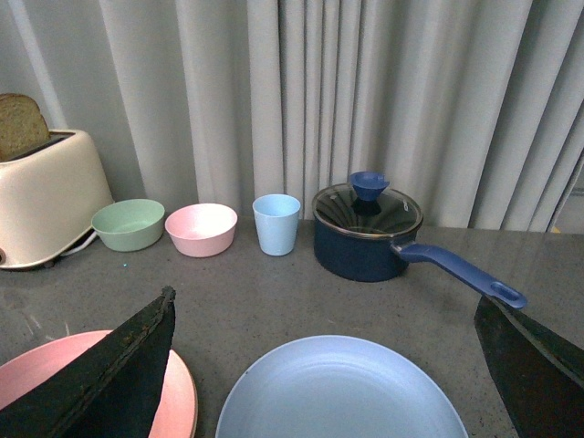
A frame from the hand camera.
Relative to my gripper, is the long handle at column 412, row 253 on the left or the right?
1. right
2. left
1. right
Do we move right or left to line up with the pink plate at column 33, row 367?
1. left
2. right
1. left
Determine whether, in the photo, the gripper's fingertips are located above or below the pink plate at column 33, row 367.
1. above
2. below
1. above
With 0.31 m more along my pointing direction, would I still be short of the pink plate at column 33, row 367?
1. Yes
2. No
2. No
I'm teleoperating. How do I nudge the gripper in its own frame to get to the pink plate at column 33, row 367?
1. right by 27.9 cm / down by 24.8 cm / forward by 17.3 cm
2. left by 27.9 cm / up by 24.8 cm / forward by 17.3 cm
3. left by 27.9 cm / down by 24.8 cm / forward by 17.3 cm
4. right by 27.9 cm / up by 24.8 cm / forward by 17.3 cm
3. left by 27.9 cm / down by 24.8 cm / forward by 17.3 cm
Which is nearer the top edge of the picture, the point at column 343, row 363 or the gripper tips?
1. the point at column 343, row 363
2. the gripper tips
2. the gripper tips
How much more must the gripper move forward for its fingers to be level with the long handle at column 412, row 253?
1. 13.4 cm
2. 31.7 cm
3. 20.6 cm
2. 31.7 cm
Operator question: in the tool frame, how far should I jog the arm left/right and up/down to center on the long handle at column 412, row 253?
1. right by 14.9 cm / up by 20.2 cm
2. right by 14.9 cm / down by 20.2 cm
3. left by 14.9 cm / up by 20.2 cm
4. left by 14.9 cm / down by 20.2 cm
2. right by 14.9 cm / down by 20.2 cm
